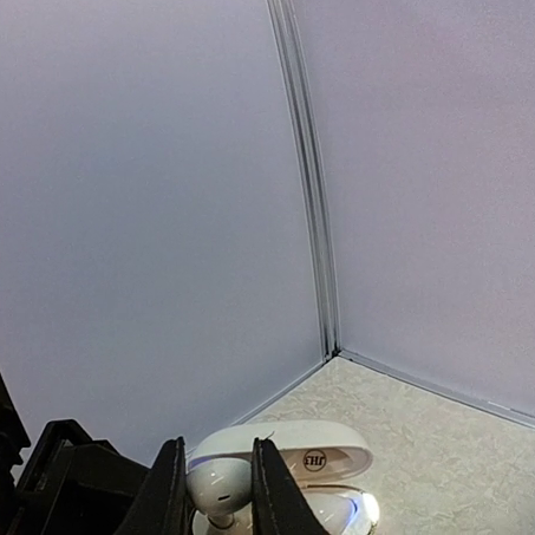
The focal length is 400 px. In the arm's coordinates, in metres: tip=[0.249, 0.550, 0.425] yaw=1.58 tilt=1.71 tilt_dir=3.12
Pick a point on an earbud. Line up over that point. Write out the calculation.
Earbud: pixel (220, 481)
Going straight down, the gripper lands at: (219, 463)
Gap right in the image ≈ 0.000 m
Gap up in the image ≈ -0.005 m
Image right, in the arm's axes = (cos(yaw), sin(yaw)) = (cos(1.58), sin(1.58)) = (-0.009, 1.000)
Image up, in the arm's axes = (-sin(yaw), cos(yaw)) = (-1.000, -0.009)
Move = gap right × image right + gap up × image up = 0.000 × (-0.009, 1.000) + (-0.005) × (-1.000, -0.009) = (0.005, 0.000) m
Goal = tip + move = (0.249, 0.550) + (0.005, 0.000) = (0.254, 0.550) m
Length of the move = √(0.005² + 0.000²) = 0.005 m
Lined up before the move (within 0.02 m)? 0.005 < 0.02, so yes
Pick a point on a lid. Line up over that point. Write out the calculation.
Lid: pixel (325, 452)
Going straight down, the gripper lands at: (219, 463)
Gap right in the image ≈ 0.029 m
Gap up in the image ≈ 0.010 m
Image right, in the arm's axes = (cos(yaw), sin(yaw)) = (cos(1.58), sin(1.58)) = (-0.009, 1.000)
Image up, in the arm's axes = (-sin(yaw), cos(yaw)) = (-1.000, -0.009)
Move = gap right × image right + gap up × image up = 0.029 × (-0.009, 1.000) + 0.010 × (-1.000, -0.009) = (-0.010, 0.029) m
Goal = tip + move = (0.249, 0.550) + (-0.010, 0.029) = (0.239, 0.579) m
Length of the move = √((-0.010)² + 0.029²) = 0.031 m
Lined up before the move (within 0.02 m)? 0.031 ≥ 0.02, so no
